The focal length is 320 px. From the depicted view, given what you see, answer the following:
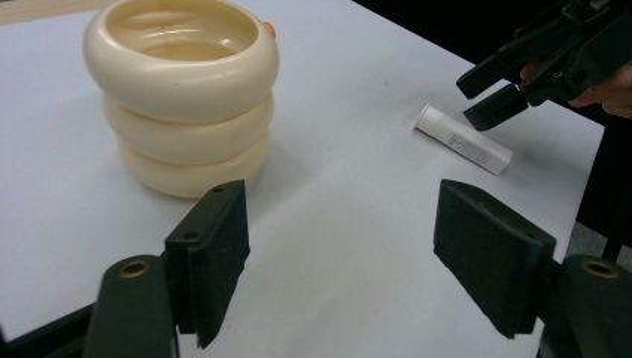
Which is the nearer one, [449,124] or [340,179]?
[340,179]

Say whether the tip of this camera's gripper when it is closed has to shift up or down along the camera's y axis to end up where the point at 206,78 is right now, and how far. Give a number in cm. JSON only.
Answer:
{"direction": "up", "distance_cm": 5.7}

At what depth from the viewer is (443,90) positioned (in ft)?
1.268

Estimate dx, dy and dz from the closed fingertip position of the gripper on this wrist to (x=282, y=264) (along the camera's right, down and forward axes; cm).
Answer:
(-3.1, 4.7, 9.4)

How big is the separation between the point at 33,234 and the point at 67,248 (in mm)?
23

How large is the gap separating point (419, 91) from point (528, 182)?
15.1cm

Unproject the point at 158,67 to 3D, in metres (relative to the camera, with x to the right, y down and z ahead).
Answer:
(-0.075, -0.053, 0.153)

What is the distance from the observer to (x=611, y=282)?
0.061 metres

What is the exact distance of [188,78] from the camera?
15.5cm

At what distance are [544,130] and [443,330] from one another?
0.954ft

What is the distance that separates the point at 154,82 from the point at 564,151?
0.395m

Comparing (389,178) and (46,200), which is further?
(389,178)

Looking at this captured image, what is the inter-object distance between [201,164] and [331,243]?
0.100 m

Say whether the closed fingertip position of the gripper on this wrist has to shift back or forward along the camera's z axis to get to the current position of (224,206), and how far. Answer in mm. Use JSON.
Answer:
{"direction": "back", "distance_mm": 28}

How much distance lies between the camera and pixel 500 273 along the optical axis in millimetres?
76

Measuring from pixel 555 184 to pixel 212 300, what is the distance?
347mm

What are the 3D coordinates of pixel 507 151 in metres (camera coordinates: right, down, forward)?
(0.178, -0.026, 0.299)

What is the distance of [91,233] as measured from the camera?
19.7 cm

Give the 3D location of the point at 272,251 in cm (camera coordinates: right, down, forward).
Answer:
(-2.9, 4.7, 21.2)

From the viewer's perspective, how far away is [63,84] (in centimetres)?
27.7

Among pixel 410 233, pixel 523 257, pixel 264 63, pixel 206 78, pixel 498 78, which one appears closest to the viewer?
pixel 523 257

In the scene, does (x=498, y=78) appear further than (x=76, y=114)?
Yes

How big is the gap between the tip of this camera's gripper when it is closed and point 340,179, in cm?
15.1

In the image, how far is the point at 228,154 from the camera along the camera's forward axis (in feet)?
0.651

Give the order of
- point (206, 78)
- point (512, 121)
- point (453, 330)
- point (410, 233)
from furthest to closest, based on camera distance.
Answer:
point (512, 121) → point (410, 233) → point (453, 330) → point (206, 78)

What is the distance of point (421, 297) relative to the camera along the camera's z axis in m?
0.210

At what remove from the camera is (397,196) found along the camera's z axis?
26.3cm
